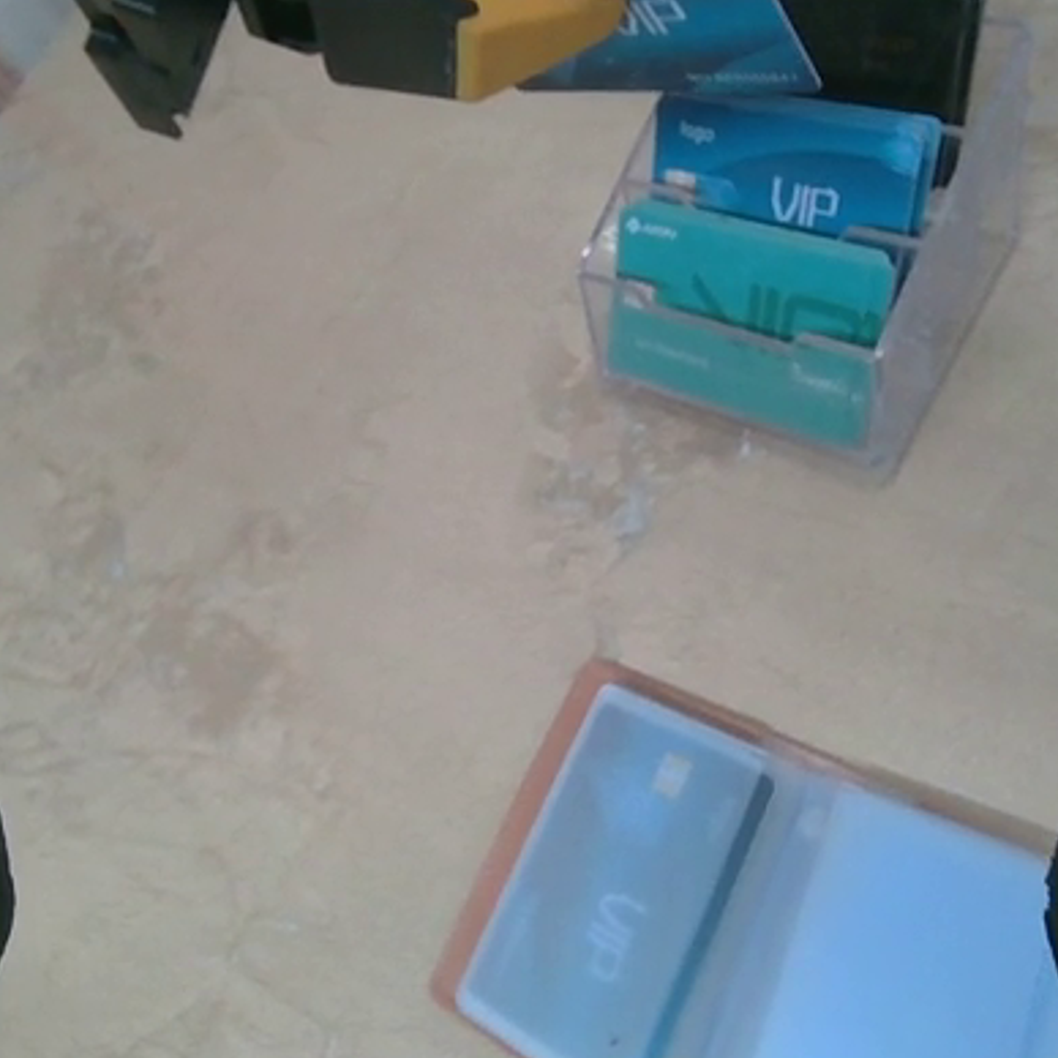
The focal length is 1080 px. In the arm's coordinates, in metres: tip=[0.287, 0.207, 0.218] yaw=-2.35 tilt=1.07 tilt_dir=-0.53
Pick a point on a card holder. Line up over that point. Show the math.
Card holder: pixel (797, 958)
Going straight down, the gripper lands at: (875, 1013)
Error right in the picture ≈ -0.017 m
Error up in the picture ≈ 0.013 m
Picture right, in the arm's axes = (cos(yaw), sin(yaw)) = (cos(-2.35), sin(-2.35)) = (-0.703, -0.711)
Picture up, in the arm's axes = (-sin(yaw), cos(yaw)) = (0.711, -0.703)
Move = error right × picture right + error up × picture up = -0.017 × (-0.703, -0.711) + 0.013 × (0.711, -0.703) = (0.021, 0.003) m
New position = tip + move = (0.287, 0.207) + (0.021, 0.003) = (0.308, 0.210) m
Distance to move = √(0.021² + 0.003²) = 0.021 m
Already lined up (within 0.02 m)? 0.021 ≥ 0.02, so no
